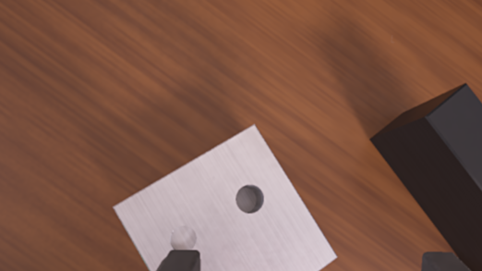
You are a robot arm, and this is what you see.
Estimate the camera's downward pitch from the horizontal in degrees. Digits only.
77
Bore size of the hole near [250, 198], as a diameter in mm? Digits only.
12
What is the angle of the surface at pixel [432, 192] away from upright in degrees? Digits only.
0
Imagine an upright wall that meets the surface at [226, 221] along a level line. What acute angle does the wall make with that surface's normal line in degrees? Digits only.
0
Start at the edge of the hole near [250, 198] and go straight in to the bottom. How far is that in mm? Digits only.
23
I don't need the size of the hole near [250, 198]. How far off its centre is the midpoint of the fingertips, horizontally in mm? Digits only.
29
